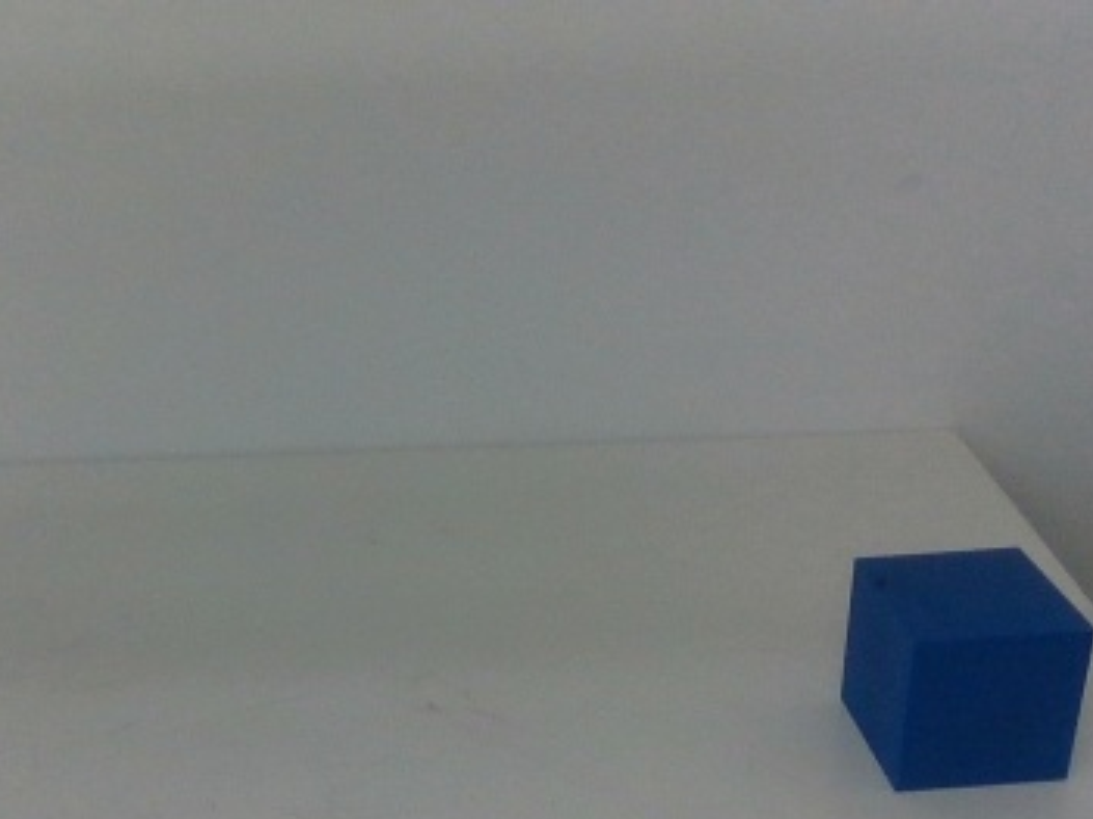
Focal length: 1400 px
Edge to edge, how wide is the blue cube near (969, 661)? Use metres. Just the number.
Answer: 0.069
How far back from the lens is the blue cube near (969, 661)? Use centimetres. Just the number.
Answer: 37.9
